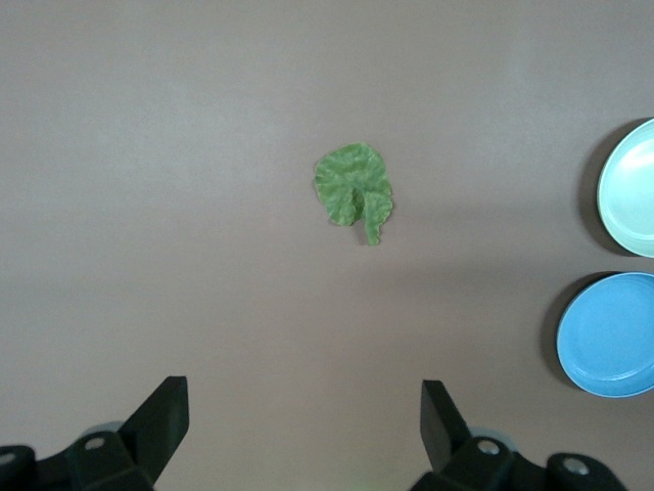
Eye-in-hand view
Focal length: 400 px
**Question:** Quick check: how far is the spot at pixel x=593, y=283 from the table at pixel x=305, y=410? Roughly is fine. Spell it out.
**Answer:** four hundred sixty-six millimetres

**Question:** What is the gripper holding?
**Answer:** Nothing

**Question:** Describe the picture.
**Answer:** A crinkled green leaf lies on a plain greyish surface, with a pale turquoise dish and a blue dish at the right edge and black gripper fingers at the bottom.

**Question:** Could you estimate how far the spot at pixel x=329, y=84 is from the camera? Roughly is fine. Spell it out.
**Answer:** five hundred thirty-four millimetres

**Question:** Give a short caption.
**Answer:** Green leaf and two dishes on a plain surface

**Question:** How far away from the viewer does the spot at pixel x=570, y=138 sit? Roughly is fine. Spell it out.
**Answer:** five hundred forty-seven millimetres

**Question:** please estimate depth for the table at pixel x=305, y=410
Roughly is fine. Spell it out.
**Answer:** six hundred nineteen millimetres

